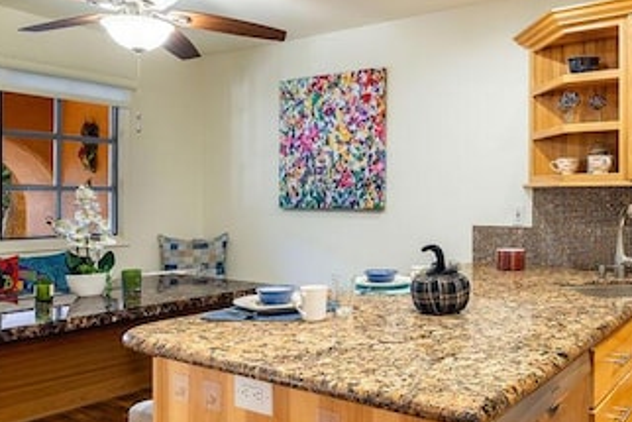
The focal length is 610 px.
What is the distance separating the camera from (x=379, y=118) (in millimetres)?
3847

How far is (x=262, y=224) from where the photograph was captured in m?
4.62

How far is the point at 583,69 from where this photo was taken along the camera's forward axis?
108 inches

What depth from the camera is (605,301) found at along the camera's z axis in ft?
6.44

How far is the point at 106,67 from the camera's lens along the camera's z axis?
4444 millimetres

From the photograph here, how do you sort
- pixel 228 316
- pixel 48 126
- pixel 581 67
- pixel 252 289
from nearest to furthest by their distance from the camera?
1. pixel 228 316
2. pixel 581 67
3. pixel 252 289
4. pixel 48 126

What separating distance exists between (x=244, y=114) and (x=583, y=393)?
3597 millimetres

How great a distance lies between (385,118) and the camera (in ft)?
12.6

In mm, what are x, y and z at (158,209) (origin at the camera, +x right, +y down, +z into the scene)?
(-1131, -19, 4801)

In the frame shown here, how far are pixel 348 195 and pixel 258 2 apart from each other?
1300 mm

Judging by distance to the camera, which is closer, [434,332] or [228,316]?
[434,332]

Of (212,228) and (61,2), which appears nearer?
(61,2)

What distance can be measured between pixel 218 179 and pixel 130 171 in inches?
25.0

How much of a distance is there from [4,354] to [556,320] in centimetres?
323

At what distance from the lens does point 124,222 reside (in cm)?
461

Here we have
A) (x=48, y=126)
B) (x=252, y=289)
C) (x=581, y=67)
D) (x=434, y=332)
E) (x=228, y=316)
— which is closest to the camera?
(x=434, y=332)

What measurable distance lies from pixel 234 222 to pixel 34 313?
210 cm

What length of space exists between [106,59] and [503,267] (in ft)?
10.0

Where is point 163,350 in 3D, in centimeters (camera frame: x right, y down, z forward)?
(-35, 33, 156)

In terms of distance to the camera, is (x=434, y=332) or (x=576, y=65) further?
(x=576, y=65)

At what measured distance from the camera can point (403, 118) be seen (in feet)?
12.3

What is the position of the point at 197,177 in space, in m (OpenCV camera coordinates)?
(-0.90, -0.27, 5.04)

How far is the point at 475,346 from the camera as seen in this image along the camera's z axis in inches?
55.2
